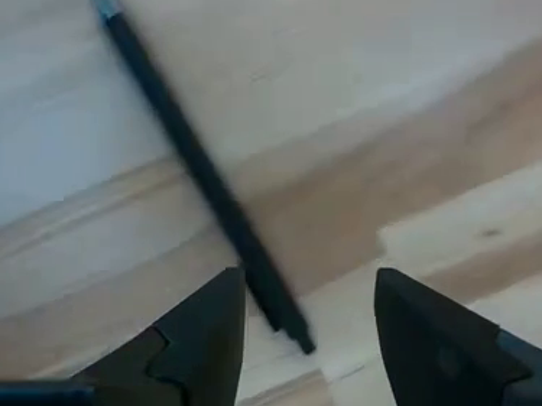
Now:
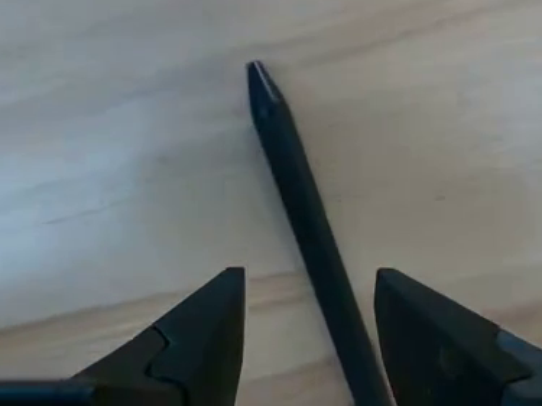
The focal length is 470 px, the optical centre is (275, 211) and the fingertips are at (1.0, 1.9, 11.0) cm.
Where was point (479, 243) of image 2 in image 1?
[305, 110]
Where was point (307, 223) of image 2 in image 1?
[177, 119]
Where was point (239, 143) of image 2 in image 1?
[100, 57]
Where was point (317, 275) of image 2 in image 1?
[196, 165]
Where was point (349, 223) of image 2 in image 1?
[204, 112]
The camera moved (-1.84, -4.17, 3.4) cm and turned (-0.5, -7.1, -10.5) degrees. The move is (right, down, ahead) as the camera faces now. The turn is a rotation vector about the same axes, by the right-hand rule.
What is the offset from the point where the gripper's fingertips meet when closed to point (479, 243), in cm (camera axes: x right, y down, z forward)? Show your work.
Same point in image 1: (305, 110)
Lens distortion: small
With the camera's turn undone = (305, 110) rotated by (0.5, 7.1, 10.5) degrees = (383, 117)
Parallax in y = 117 - 243 = -126 px
Pixels from centre = 117 - 211 = -94 px
Depth = (focal length · move down - pixels from centre · move ahead) / parallax = (470 · (-4.17) - (-94) · 3.4) / (-126) = (-1959.9 - (-319.6)) / (-126) = -1640.3 / (-126) = 13.0 cm
Right of the camera = (x - centre x) · depth / focal length = (479 - 275) · 13.0 / 470 = 5.6 cm
Down from the camera = (y - centre y) · depth / focal length = (243 - 211) · 13.0 / 470 = 0.9 cm
From the fingertips = (right, down, depth) - fingertips = (5.6, 0.9, 13.0) - (1.0, 1.9, 11.0) = (4.6, -1.0, 2.0) cm
If I closed now, would that point be between the fingertips? no
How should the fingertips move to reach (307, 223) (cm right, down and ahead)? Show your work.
Same point in image 1: (177, 119)
Lens distortion: small
With the camera's turn undone = (177, 119) rotated by (0.5, 7.1, 10.5) degrees = (254, 105)
Parallax in y = 105 - 223 = -118 px
Pixels from centre = 105 - 211 = -106 px
Depth = (focal length · move down - pixels from centre · move ahead) / parallax = (470 · (-4.17) - (-106) · 3.4) / (-118) = (-1959.9 - (-360.4)) / (-118) = -1599.5 / (-118) = 13.6 cm
Right of the camera = (x - centre x) · depth / focal length = (307 - 275) · 13.6 / 470 = 0.9 cm
Down from the camera = (y - centre y) · depth / focal length = (223 - 211) · 13.6 / 470 = 0.3 cm
From the fingertips = (right, down, depth) - fingertips = (0.9, 0.3, 13.6) - (1.0, 1.9, 11.0) = (-0.1, -1.6, 2.6) cm
If I closed now, would that point be between the fingertips? no
